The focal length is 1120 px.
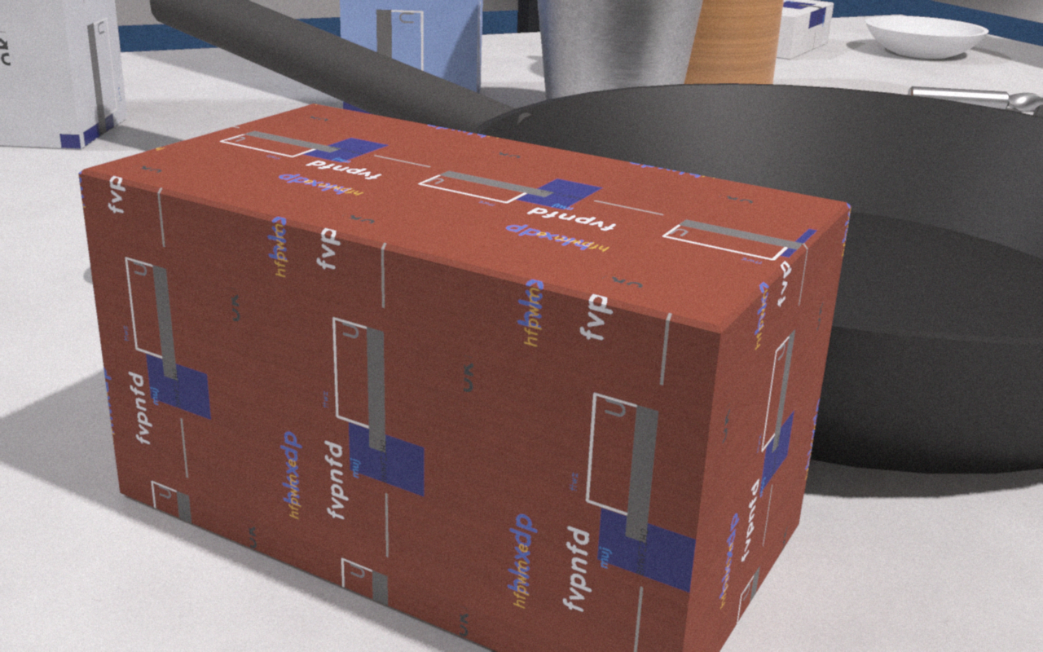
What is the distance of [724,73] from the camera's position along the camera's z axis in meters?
0.58

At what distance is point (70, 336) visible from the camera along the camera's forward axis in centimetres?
31.5

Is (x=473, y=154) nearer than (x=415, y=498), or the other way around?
(x=415, y=498)

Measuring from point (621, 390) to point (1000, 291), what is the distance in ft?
0.78

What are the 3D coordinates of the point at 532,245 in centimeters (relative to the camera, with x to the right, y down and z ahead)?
(0.2, -1.3, 18.4)

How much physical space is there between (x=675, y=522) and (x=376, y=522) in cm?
6.0

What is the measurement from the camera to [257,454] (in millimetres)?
216

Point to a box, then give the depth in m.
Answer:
[468, 370], 0.182 m

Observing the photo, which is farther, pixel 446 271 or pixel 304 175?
pixel 304 175

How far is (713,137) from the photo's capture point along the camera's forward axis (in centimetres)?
43.4

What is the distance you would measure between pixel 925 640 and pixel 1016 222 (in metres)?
0.24

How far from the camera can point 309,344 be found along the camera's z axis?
7.81 inches

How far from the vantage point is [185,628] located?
8.07 inches

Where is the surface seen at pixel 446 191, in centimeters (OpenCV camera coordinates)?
(-1.4, -2.5, 20.9)

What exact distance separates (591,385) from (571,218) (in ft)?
0.13

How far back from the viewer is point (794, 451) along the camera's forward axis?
8.62 inches

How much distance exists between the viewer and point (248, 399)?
8.32 inches

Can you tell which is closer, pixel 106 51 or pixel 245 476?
pixel 245 476
